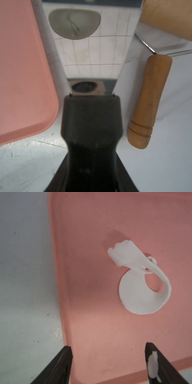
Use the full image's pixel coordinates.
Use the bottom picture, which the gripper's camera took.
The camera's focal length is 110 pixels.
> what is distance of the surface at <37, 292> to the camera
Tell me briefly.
Looks like 13.8 centimeters.
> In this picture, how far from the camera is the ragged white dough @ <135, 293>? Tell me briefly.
15.4 centimeters from the camera.
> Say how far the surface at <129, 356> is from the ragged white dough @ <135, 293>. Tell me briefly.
About 9.7 centimeters.
